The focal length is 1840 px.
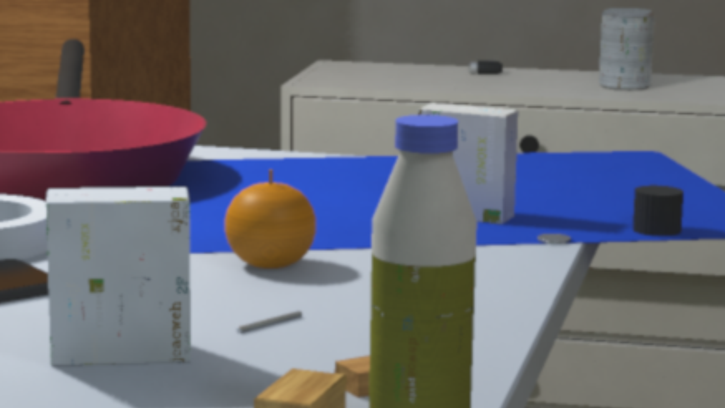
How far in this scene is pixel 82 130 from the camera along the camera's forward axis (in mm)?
1605

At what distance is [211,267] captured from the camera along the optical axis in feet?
4.069

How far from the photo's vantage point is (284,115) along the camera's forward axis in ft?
8.723

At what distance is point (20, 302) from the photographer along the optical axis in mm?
1151

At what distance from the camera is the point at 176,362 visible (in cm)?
103.6

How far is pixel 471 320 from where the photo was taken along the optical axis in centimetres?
89.9

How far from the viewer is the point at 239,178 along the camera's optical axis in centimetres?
151.7

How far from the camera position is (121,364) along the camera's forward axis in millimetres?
1032

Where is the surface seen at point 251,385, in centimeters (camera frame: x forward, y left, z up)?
(99.9, 6.1, -9.9)

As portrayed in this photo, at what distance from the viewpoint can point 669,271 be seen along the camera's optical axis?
99.56 inches
